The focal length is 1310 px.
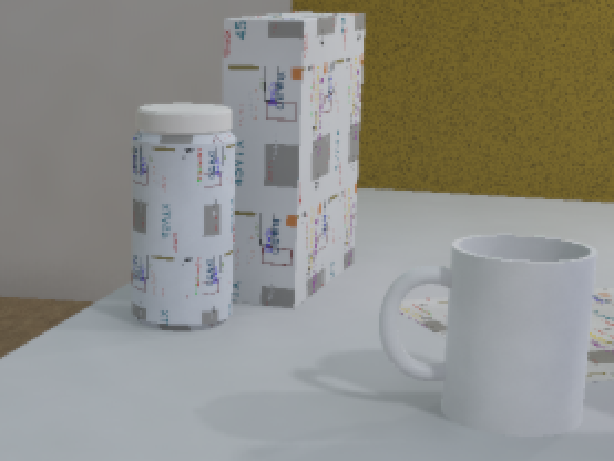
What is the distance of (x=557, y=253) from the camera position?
743 millimetres

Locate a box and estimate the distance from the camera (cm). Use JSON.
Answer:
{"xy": [293, 151], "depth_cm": 92.5}

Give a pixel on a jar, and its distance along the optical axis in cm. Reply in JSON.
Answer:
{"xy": [182, 216], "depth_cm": 85.3}

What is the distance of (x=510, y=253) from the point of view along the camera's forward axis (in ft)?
2.466

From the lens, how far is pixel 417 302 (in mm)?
976

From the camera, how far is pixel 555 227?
4.236ft

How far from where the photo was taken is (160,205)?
854 millimetres

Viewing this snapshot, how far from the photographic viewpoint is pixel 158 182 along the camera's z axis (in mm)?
852

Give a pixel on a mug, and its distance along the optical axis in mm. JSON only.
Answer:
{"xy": [506, 333], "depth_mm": 689}
